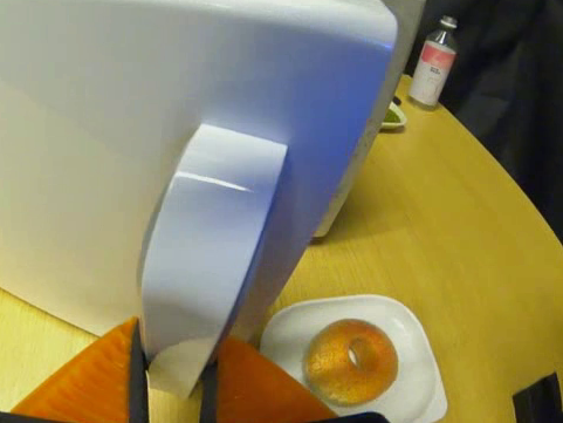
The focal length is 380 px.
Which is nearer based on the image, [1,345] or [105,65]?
[105,65]

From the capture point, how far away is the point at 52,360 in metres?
0.196

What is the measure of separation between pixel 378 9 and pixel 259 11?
0.091 feet

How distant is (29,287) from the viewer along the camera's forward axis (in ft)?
0.580

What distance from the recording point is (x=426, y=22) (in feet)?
1.972

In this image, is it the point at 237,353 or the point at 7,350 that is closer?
the point at 237,353

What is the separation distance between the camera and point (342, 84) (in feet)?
0.242

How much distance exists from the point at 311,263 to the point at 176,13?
28.1 centimetres

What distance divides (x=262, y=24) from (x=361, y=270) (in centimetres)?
29.1

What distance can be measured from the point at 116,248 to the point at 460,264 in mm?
336

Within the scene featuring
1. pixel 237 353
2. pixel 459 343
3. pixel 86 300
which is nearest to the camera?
pixel 237 353

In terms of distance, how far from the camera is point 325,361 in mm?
227

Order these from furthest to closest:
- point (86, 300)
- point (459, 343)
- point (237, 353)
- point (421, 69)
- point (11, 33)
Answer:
point (421, 69) > point (459, 343) > point (86, 300) > point (237, 353) > point (11, 33)

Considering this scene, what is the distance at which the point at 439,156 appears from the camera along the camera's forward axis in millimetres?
488

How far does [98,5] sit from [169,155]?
0.046 meters

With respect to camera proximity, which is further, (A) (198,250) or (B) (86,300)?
(B) (86,300)

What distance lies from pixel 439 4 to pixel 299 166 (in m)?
0.712

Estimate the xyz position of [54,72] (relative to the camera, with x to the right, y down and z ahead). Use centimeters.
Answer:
(-5.6, -4.0, 7.6)

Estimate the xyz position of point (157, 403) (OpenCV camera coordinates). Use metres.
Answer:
(-0.067, 0.141, 0.199)

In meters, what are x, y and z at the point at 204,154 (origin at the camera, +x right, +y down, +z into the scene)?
(-0.016, -0.014, 0.078)

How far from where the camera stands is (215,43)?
0.226 feet

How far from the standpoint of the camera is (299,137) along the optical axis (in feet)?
0.275

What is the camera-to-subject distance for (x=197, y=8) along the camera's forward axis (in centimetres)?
6.3
